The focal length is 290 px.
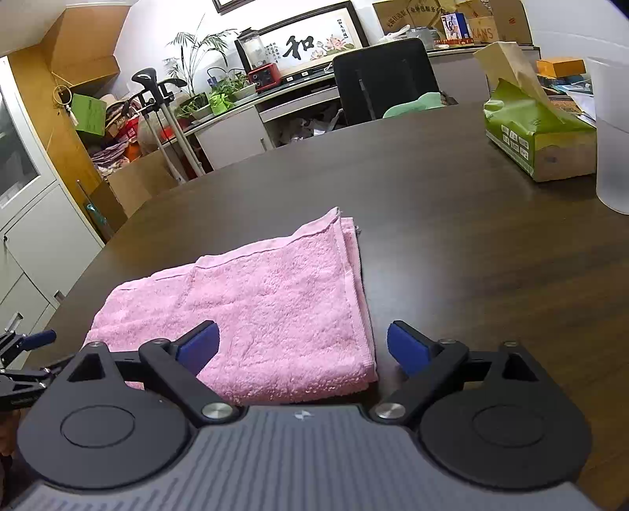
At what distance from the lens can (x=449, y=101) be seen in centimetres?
90.9

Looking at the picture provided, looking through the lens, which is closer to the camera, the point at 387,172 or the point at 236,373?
the point at 236,373

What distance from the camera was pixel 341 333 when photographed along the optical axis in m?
0.166

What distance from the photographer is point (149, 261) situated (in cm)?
38.7

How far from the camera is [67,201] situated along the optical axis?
99.3 centimetres

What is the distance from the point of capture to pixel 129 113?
1767 millimetres

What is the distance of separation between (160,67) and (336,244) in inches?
94.49

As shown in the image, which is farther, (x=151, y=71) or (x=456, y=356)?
(x=151, y=71)

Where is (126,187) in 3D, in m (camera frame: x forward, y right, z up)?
(1.417, -1.035, 0.398)

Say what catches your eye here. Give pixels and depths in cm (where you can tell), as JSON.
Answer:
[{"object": "green tissue box", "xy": [538, 136], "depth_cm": 18.9}, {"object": "towel", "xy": [275, 298], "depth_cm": 21.5}, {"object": "frosted plastic cup", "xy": [613, 136]}, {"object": "black office chair", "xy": [385, 78], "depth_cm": 108.8}]

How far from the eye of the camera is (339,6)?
139.4 centimetres

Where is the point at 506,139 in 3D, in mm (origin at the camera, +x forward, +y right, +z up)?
(251, 224, 131)

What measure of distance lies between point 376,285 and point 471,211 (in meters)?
0.115

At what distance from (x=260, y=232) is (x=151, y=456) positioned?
11.61 inches

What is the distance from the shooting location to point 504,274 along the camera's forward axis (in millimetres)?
166

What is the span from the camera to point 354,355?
148 mm

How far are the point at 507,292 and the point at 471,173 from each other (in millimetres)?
167

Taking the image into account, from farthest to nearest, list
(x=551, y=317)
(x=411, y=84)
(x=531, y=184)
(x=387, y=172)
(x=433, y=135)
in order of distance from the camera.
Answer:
(x=411, y=84) > (x=433, y=135) > (x=387, y=172) > (x=531, y=184) > (x=551, y=317)
